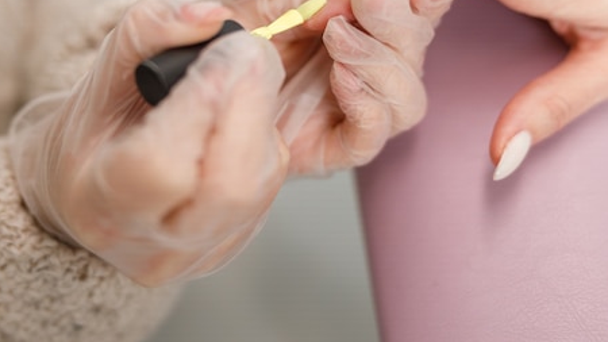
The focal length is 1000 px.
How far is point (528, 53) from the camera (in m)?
0.484
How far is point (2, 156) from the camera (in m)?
0.452
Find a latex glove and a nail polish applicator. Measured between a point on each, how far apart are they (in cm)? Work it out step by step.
Latex glove: at (161, 150), depth ≈ 34.6 cm
Nail polish applicator: at (183, 57), depth ≈ 37.5 cm
Offset in the image plane ≈ 3.3 cm
Depth offset = 37.5 - 34.6 = 2.9 cm
Total distance = √(offset in the image plane² + depth offset²) = √(3.3² + 2.9²) = 4.4 cm
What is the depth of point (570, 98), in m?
0.454
